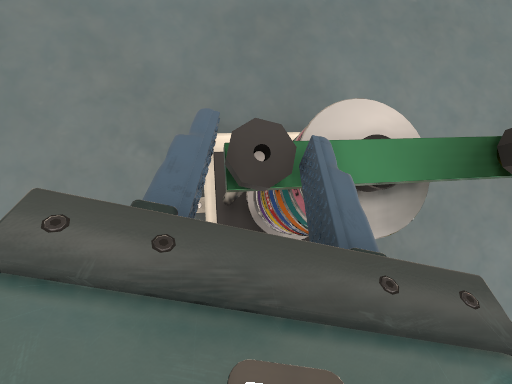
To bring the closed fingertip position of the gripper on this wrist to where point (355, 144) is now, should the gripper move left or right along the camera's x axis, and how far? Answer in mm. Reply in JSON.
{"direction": "right", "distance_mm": 59}

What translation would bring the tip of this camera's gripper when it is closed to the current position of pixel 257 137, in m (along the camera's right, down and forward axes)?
(-0.002, 0.000, -0.005)

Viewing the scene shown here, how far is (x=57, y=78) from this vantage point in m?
0.460

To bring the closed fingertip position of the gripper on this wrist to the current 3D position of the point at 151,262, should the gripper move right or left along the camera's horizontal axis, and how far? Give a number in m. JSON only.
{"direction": "left", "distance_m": 0.023}

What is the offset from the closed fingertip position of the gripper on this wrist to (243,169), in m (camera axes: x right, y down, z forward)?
(-0.009, 0.016, -0.008)

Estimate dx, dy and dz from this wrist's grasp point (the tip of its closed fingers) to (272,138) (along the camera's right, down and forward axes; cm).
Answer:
(0.5, 0.0, -0.4)

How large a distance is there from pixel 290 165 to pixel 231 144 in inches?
1.22

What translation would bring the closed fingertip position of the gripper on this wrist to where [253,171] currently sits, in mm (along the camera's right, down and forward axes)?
(-4, 17, -8)

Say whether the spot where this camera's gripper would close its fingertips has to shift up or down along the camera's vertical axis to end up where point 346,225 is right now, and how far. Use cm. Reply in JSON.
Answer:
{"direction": "down", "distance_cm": 3.8}

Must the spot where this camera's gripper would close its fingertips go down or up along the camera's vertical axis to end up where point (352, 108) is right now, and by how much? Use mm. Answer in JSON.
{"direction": "up", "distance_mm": 36}

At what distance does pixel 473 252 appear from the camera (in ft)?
1.772

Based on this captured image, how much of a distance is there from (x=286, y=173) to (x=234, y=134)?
0.032 m

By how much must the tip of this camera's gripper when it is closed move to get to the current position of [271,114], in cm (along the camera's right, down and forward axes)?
(2.4, -10.8, 35.9)

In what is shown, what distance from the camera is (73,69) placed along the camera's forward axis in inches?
18.33

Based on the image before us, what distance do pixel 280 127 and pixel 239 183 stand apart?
35 mm

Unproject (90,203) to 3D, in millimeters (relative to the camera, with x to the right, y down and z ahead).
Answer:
(-35, 2, 63)

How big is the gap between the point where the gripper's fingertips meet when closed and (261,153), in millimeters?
7

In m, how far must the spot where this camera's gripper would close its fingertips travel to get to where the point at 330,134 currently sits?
0.084

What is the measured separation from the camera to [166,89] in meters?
0.485

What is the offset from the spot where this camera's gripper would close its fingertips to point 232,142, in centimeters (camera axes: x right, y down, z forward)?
(-1.4, 0.3, -0.8)
